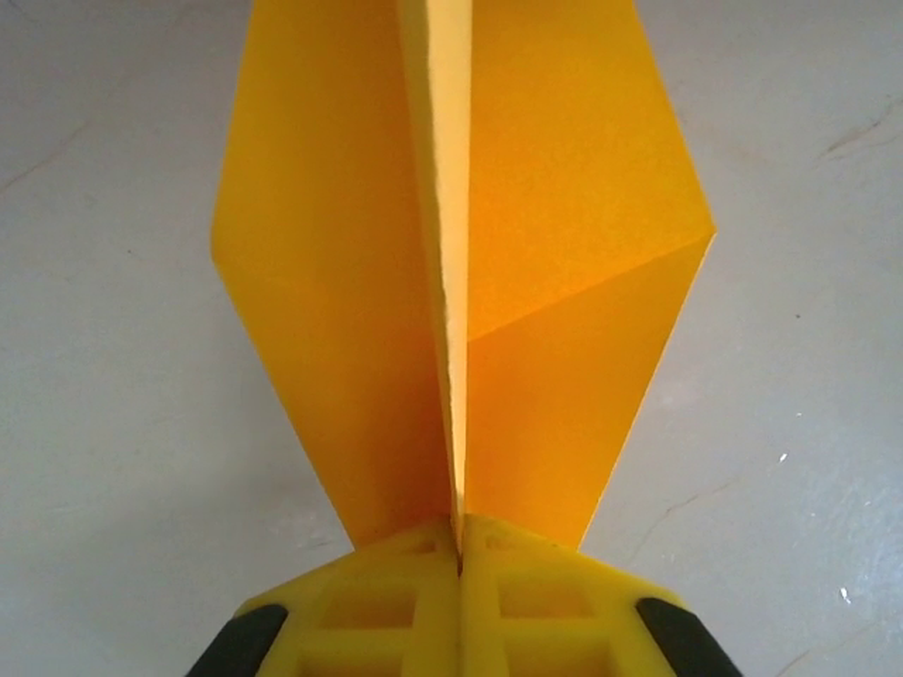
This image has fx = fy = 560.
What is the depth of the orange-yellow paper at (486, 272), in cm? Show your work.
Actual size ≈ 6.6 cm
Edges: (222, 272), (693, 272)
Size in pixels = 693 - 222 = 471 px
Depth = focal length × actual size / size in pixels = 560 × 6.6 / 471 = 7.8 cm
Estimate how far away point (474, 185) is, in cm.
7.7
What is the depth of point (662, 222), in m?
0.078
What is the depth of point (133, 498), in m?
0.110
